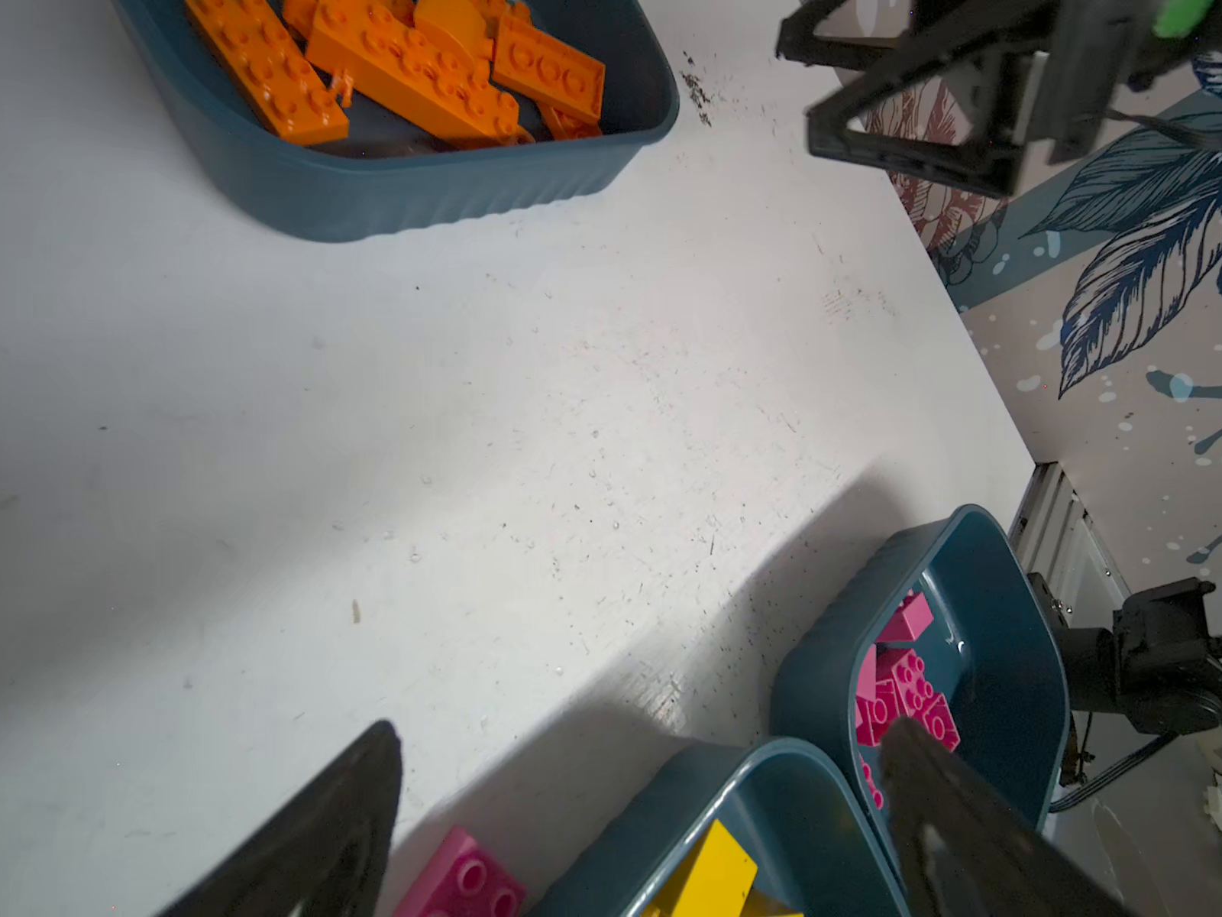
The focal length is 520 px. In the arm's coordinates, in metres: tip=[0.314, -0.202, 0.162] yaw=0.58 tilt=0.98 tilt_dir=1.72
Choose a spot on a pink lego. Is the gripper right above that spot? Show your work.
Pink lego: at (463, 886)
Going straight down, the gripper lands at: (441, 708)
Error right in the picture ≈ 0.009 m
Error up in the picture ≈ -0.052 m
Picture right, in the arm's axes = (cos(yaw), sin(yaw)) = (cos(0.58), sin(0.58)) = (0.836, 0.548)
Picture up, in the arm's axes = (-sin(yaw), cos(yaw)) = (-0.548, 0.836)
Move = error right · picture right + error up · picture up = 0.009 · (0.836, 0.548) + (-0.052) · (-0.548, 0.836) = (0.036, -0.039) m
Target = tip + move = (0.314, -0.202) + (0.036, -0.039) = (0.350, -0.241) m
Distance to move = √(0.036² + (-0.039)²) = 0.053 m
Lined up (within 0.02 m)? 0.053 ≥ 0.02, so no
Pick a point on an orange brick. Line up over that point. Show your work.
Orange brick: at (244, 33)
Going straight down, the gripper lands at: (441, 708)
Error right in the picture ≈ -0.123 m
Error up in the picture ≈ 0.254 m
Picture right, in the arm's axes = (cos(yaw), sin(yaw)) = (cos(0.58), sin(0.58)) = (0.836, 0.548)
Picture up, in the arm's axes = (-sin(yaw), cos(yaw)) = (-0.548, 0.836)
Move = error right · picture right + error up · picture up = -0.123 · (0.836, 0.548) + 0.254 · (-0.548, 0.836) = (-0.242, 0.145) m
Target = tip + move = (0.314, -0.202) + (-0.242, 0.145) = (0.072, -0.057) m
Distance to move = √((-0.242)² + 0.145²) = 0.282 m
Lined up before the move (within 0.02 m)? 0.282 ≥ 0.02, so no
